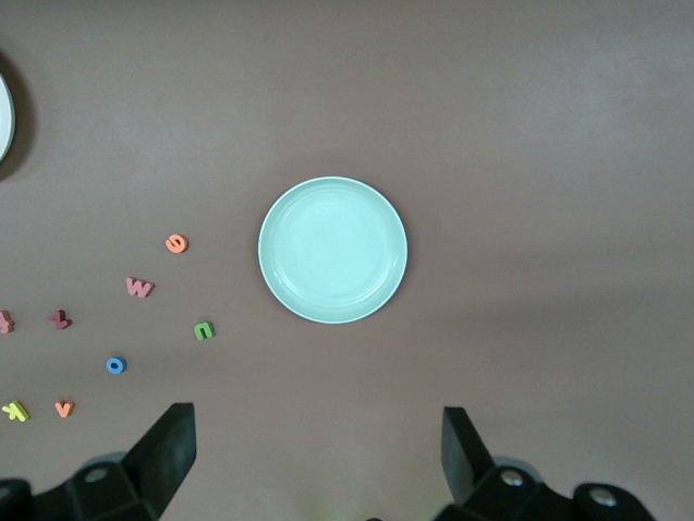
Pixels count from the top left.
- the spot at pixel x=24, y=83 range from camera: 557 mm
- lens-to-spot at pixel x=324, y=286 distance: 590 mm
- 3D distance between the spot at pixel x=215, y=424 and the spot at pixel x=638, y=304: 648 mm
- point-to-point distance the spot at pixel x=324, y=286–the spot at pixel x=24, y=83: 479 mm
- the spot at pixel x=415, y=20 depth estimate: 527 mm
